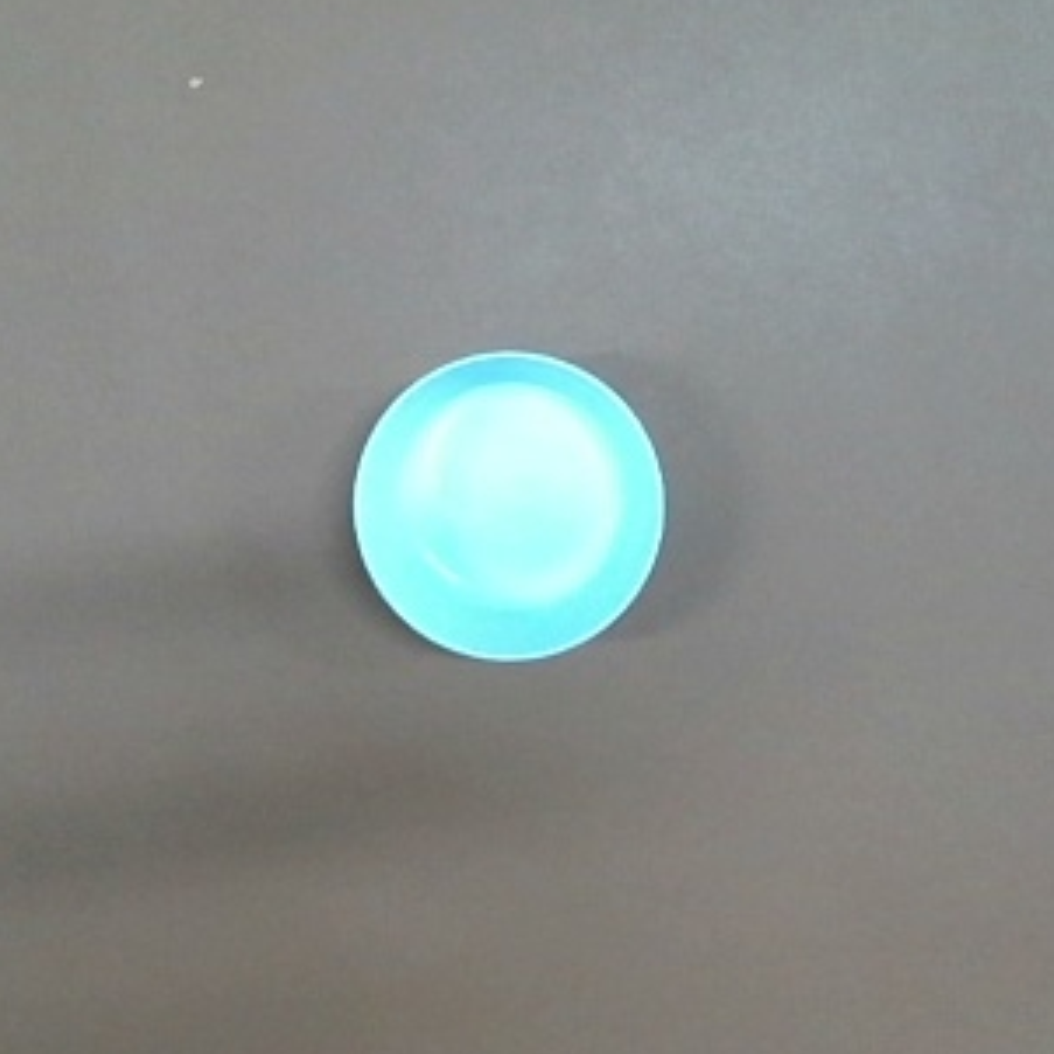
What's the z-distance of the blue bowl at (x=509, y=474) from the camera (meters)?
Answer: The blue bowl at (x=509, y=474) is at a depth of 0.564 meters.
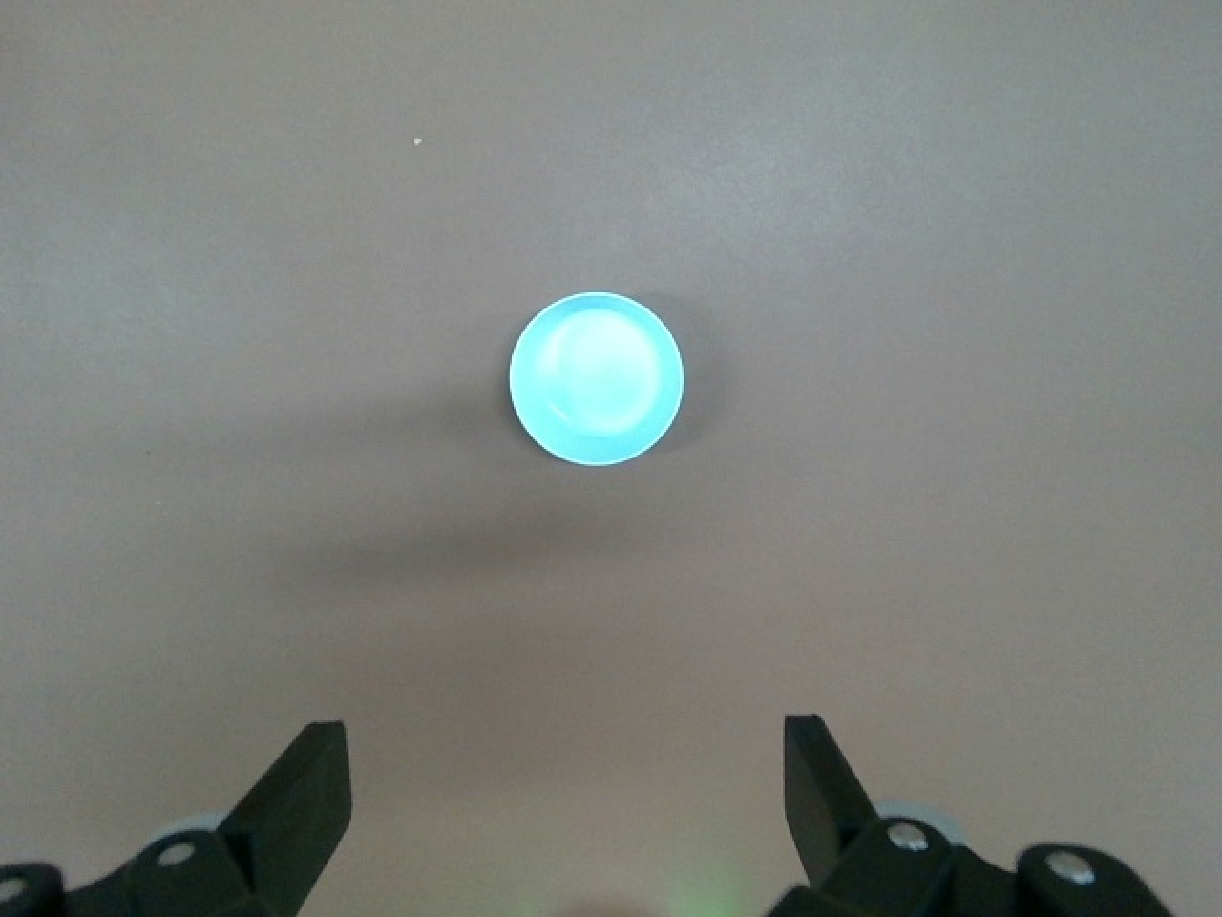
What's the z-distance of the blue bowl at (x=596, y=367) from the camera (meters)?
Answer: The blue bowl at (x=596, y=367) is at a depth of 0.550 meters.
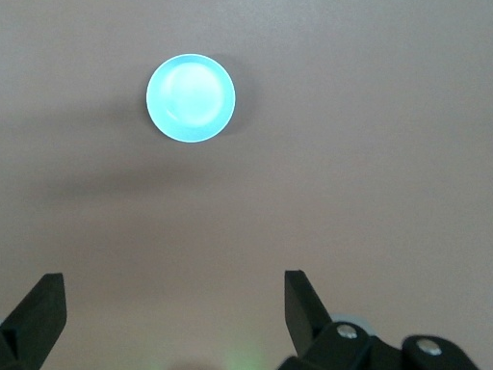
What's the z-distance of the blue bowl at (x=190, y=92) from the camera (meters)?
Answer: The blue bowl at (x=190, y=92) is at a depth of 0.544 meters.
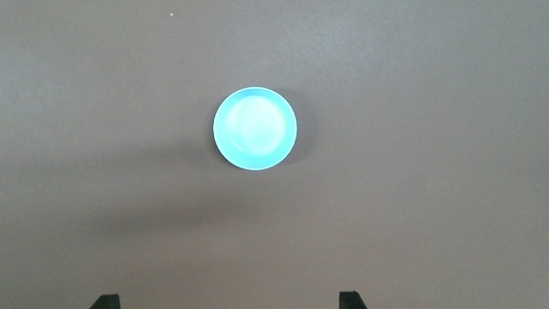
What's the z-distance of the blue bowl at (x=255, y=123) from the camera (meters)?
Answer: The blue bowl at (x=255, y=123) is at a depth of 0.574 meters.
